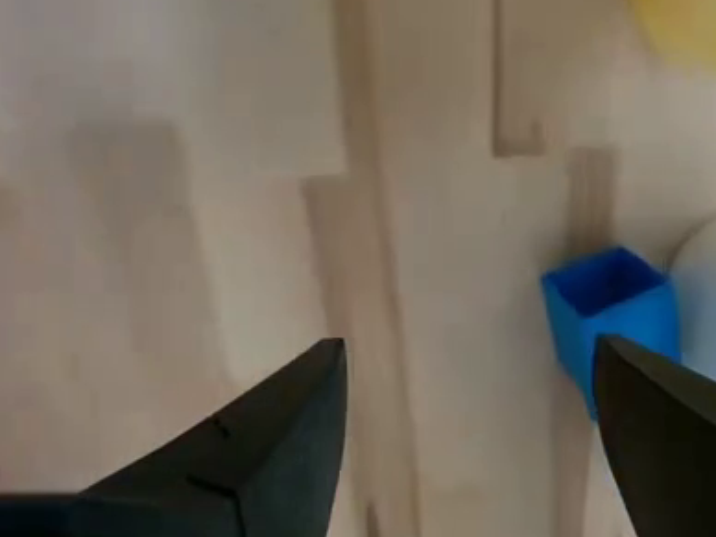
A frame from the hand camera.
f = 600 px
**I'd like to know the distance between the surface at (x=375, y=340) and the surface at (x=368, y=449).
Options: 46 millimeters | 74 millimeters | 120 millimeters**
46 millimeters

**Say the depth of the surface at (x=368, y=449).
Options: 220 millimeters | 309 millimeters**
220 millimeters

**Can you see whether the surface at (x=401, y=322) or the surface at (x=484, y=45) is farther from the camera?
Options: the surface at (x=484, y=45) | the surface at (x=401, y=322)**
the surface at (x=401, y=322)

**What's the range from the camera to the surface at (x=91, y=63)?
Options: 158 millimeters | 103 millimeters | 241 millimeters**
158 millimeters

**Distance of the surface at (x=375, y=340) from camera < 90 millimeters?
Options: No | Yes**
No

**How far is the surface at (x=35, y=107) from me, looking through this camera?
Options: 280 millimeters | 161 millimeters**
161 millimeters

